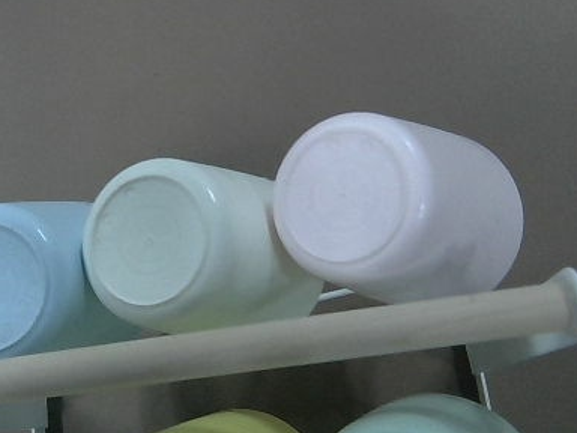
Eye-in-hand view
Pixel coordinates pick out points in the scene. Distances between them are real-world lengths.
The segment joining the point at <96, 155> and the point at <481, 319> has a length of 10 inches.
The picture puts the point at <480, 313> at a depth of 7 inches.
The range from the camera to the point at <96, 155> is 14 inches.
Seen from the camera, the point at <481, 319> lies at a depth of 7 inches.
